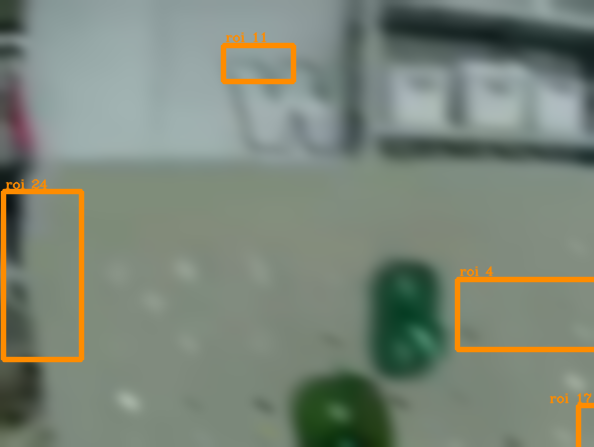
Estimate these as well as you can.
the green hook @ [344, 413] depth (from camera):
119 mm
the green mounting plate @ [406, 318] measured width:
26 mm
